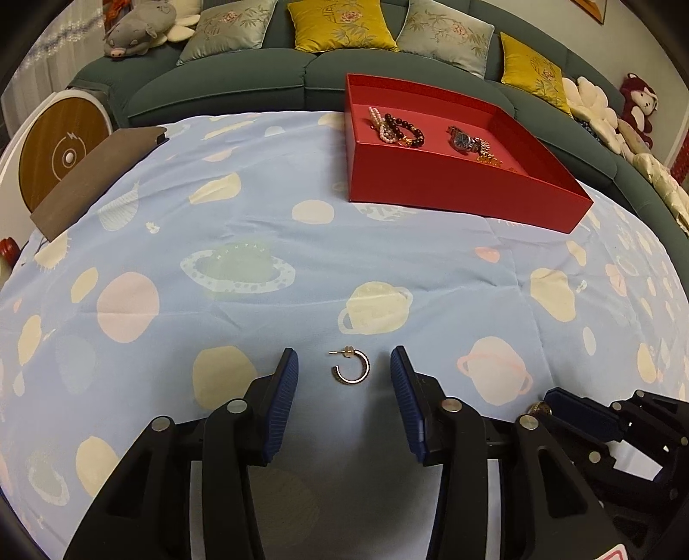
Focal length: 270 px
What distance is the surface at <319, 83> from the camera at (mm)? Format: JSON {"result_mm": 617}
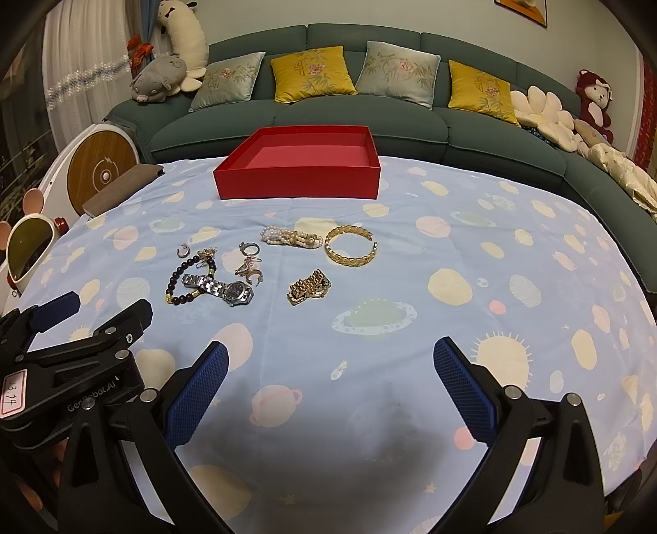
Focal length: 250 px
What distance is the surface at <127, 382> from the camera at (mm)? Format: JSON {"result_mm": 73}
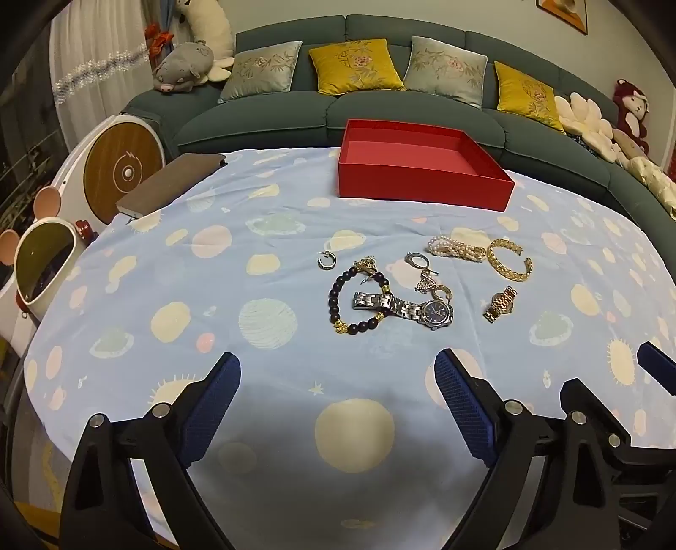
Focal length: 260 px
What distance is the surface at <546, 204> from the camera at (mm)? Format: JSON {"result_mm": 341}
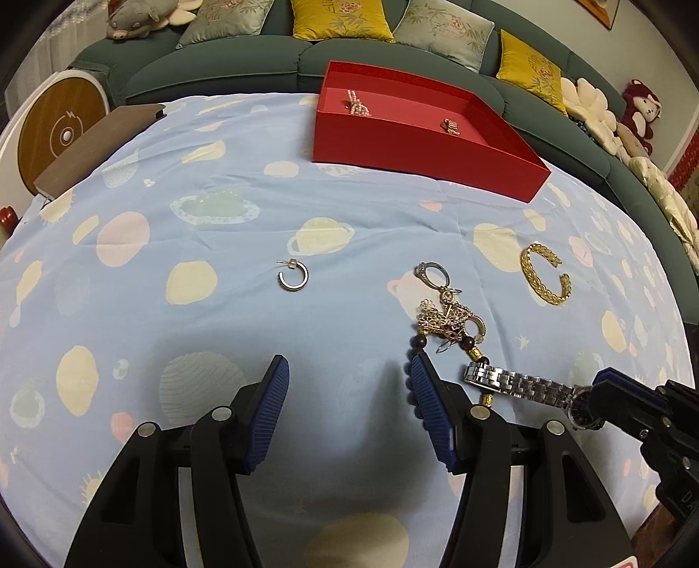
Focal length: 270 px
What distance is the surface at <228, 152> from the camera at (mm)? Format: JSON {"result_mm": 211}
